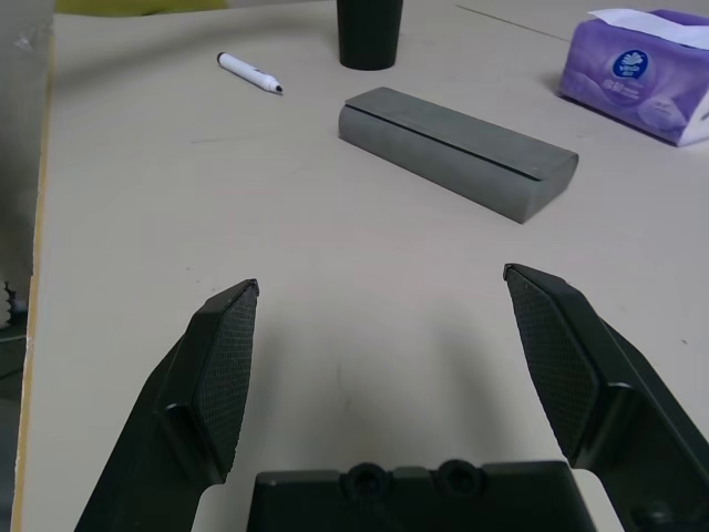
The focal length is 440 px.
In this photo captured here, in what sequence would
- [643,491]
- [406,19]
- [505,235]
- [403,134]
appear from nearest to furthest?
[643,491] < [505,235] < [403,134] < [406,19]

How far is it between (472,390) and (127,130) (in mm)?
324

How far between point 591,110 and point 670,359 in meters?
0.282

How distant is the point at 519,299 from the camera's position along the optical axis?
11.9 centimetres

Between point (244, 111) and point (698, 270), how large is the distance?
1.114 feet

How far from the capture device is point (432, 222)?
0.829 feet

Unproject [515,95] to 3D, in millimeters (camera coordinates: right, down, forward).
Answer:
(156, -160, 407)

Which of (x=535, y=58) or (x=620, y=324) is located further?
(x=535, y=58)

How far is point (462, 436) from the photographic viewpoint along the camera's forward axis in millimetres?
151

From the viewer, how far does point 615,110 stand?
14.17 inches

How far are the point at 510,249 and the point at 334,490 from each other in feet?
0.647

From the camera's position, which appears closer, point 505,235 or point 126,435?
point 126,435

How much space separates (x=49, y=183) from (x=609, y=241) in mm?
346

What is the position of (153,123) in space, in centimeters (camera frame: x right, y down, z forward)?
(-16.1, -11.6, 35.2)

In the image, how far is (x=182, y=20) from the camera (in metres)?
0.622

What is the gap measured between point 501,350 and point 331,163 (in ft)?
0.591

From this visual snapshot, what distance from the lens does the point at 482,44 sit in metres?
0.535

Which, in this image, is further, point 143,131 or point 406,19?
point 406,19

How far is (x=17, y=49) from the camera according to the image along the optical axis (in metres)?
0.890

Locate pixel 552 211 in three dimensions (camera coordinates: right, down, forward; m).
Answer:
(0.123, -0.033, 0.262)

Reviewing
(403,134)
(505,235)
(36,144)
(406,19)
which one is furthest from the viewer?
(36,144)

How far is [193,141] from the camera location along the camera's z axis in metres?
0.329

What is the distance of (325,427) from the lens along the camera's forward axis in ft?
0.502
